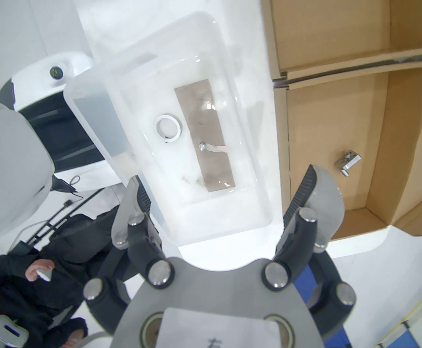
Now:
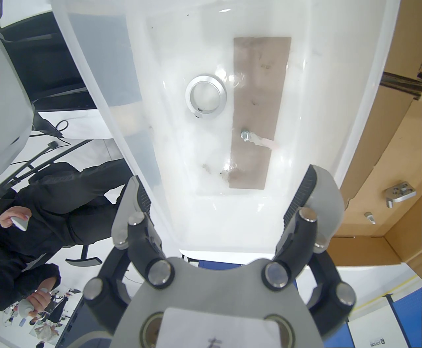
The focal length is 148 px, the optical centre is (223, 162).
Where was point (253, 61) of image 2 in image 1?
[190, 99]
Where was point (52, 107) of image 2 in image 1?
[65, 167]
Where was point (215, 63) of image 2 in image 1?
[167, 106]
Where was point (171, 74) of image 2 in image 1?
[141, 119]
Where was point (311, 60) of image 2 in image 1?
[226, 89]
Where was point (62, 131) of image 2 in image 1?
[75, 185]
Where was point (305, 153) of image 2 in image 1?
[254, 149]
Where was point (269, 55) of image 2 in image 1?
[198, 93]
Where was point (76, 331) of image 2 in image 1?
out of view
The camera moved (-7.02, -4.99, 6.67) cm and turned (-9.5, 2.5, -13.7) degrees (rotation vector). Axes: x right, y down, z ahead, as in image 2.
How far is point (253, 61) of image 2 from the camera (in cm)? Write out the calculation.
Match in image 1: (190, 99)
Lens distortion: small
Corrected for the turn = (190, 99) rotated by (9.5, -2.5, 13.7) degrees = (200, 59)
Shift in x = 200 − 253 = -53 px
Pixels from centre = 200 − 223 = -23 px
Depth = (focal length × move right − pixels from centre × move ahead) ÷ shift = (148 × (-7.02) − (-23) × 6.67) ÷ (-53) = (-1038.96 − (-153.41)) ÷ (-53) = -885.55 ÷ (-53) = 16.7 cm
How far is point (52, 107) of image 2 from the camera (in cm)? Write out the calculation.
Match in image 1: (65, 167)
Lens distortion: small
Corrected for the turn = (65, 167) rotated by (9.5, -2.5, 13.7) degrees = (52, 100)
Shift in y = 100 − 107 = -7 px, too small to triangulate
Depth by eye ≈ 54.4 cm
